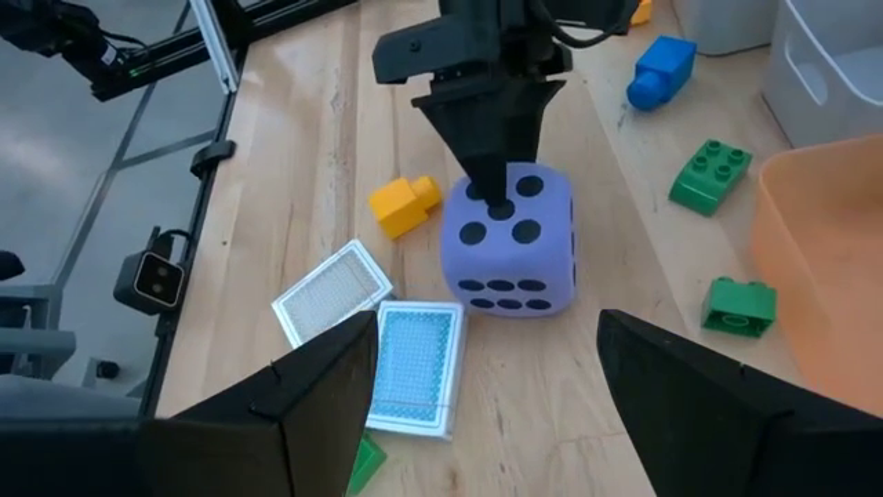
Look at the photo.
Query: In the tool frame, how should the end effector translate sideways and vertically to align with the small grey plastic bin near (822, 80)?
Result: right 8.3 inches; up 2.3 inches
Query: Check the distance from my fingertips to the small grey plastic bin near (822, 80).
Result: 11.2 inches
